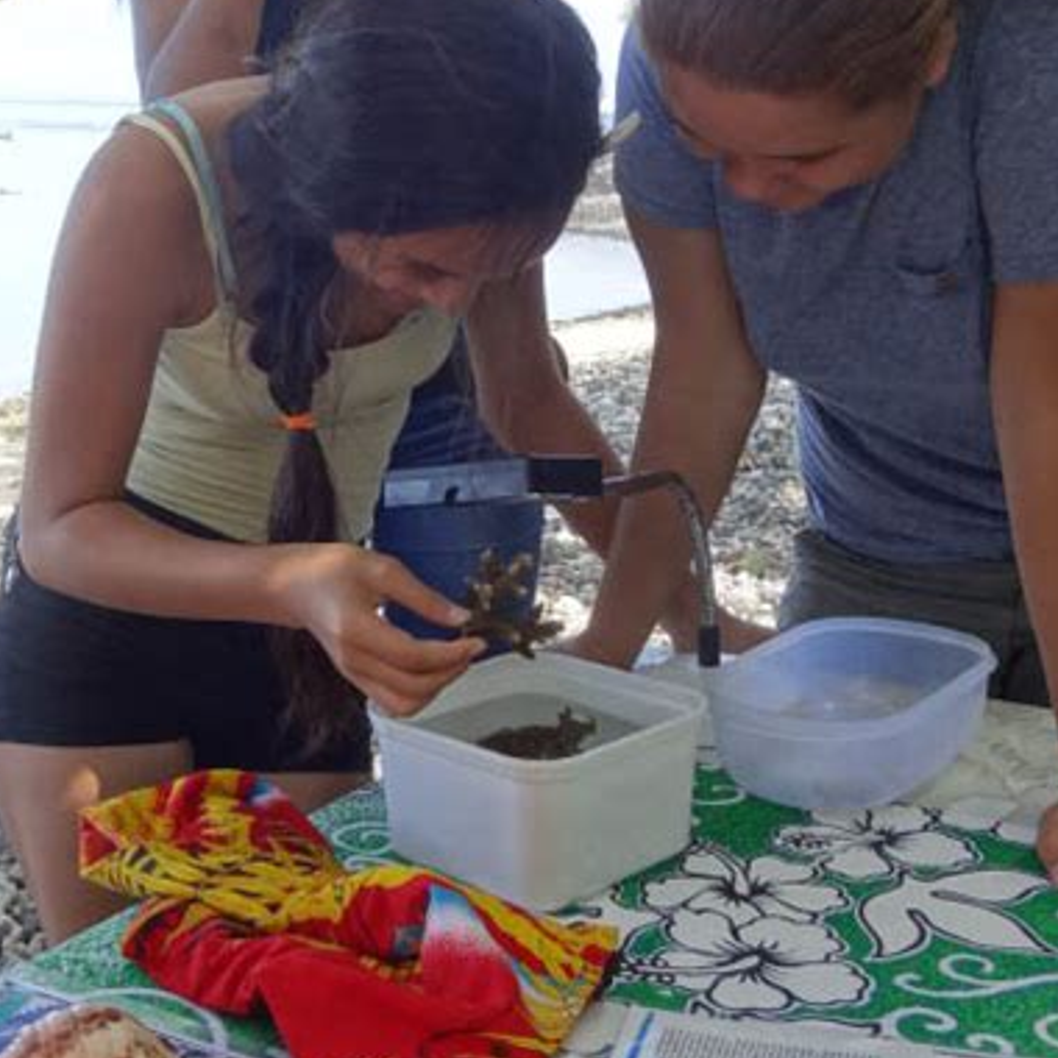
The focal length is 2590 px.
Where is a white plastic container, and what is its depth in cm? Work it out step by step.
Position in the image: (541, 797)
Opposite edges: (385, 794), (691, 767)
Span in the image = sqrt((691 - 385)^2 + (794 - 767)^2) = 307 px
True span: about 21.5 cm
Depth = focal length * true span / span in the image = 2590 * 21.5 / 307 = 181.4 cm
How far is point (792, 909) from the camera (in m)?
1.80
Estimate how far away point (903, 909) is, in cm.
180.1
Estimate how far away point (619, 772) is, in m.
1.80
